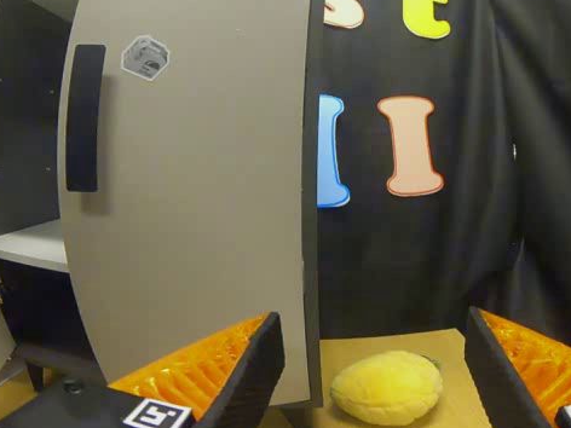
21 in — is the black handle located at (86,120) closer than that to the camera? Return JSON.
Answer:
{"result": true}
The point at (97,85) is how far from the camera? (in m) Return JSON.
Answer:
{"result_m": 0.346}
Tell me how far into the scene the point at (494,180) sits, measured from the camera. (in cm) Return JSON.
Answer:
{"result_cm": 98.8}
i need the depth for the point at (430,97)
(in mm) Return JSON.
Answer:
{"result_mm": 1003}
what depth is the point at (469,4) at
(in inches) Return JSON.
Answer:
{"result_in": 39.9}
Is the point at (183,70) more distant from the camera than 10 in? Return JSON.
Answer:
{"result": true}
